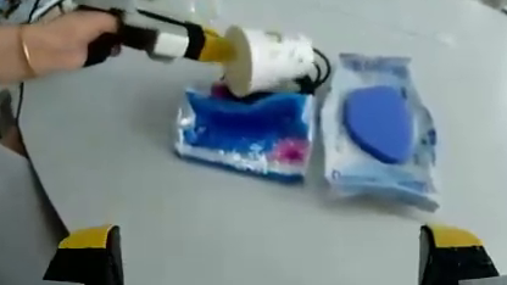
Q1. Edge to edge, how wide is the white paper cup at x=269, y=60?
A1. 0.057 m

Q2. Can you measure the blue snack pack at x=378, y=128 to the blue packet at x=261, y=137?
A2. They're about 0.117 m apart.

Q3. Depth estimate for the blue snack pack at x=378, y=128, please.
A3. Roughly 0.243 m from the viewpoint.

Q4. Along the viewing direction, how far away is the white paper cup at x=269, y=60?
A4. Roughly 0.240 m.

